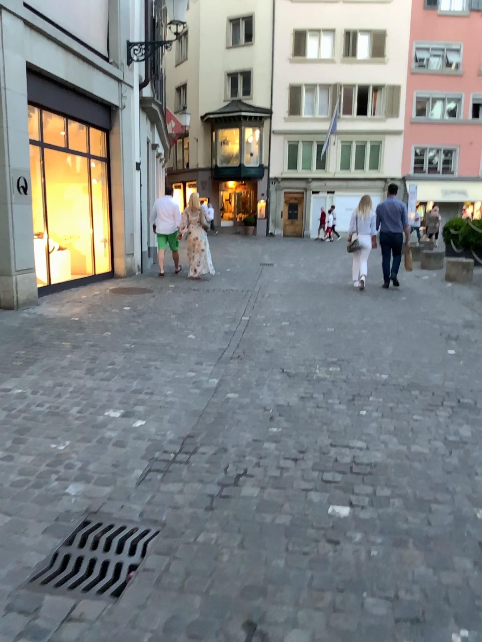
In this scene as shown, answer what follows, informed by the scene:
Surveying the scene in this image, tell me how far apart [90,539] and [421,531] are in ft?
4.56

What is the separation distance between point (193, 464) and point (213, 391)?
3.82 ft

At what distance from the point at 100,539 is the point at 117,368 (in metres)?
2.31

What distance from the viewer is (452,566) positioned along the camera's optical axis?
2.00 metres

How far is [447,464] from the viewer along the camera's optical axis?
2814 mm

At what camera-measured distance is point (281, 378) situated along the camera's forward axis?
4.28 meters

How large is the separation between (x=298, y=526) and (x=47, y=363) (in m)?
2.93

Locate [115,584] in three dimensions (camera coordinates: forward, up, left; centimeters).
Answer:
(196, -100, 46)

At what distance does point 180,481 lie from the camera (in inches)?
106

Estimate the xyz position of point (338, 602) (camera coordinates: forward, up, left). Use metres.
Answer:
(1.83, -0.99, -0.34)

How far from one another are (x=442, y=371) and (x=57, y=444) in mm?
3074

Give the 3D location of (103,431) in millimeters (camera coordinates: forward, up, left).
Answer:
(3252, -718, 837)

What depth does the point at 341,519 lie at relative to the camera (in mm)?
2322

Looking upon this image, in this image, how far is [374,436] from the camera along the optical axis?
3.17 meters

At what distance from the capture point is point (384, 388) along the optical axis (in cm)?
402

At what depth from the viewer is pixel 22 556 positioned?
6.88 feet

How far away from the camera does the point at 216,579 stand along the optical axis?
1.97 m

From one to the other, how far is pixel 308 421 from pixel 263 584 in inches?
61.3
